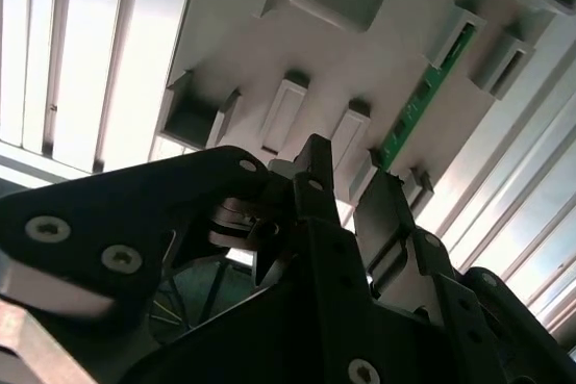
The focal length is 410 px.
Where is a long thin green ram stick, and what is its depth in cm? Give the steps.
Pixel: (433, 78)
Edge pixels: (380, 162), (467, 24)
Span in the image = √((467 - 380)² + (162 - 24)²) = 163 px
True span ≈ 10.2 cm
Depth = focal length × true span / span in the image = 410 × 10.2 / 163 = 25.7 cm
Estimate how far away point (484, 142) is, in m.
0.303
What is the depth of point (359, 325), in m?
0.075
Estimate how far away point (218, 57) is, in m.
0.273
